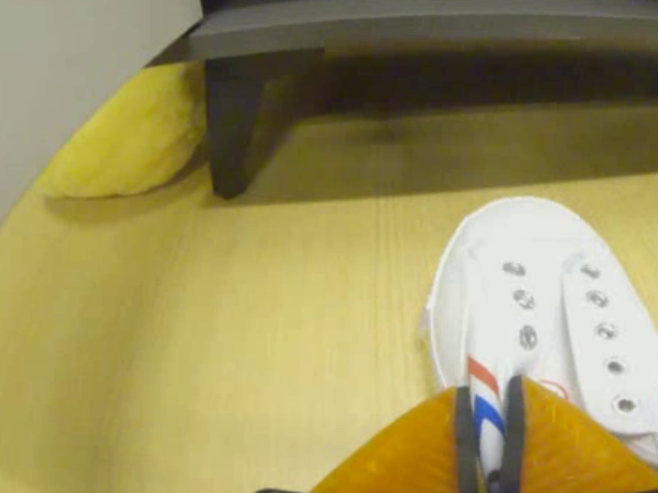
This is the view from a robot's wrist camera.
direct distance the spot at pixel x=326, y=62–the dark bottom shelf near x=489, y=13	279 millimeters
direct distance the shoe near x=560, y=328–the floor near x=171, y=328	199 millimeters
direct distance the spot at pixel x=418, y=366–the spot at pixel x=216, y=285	124 millimeters
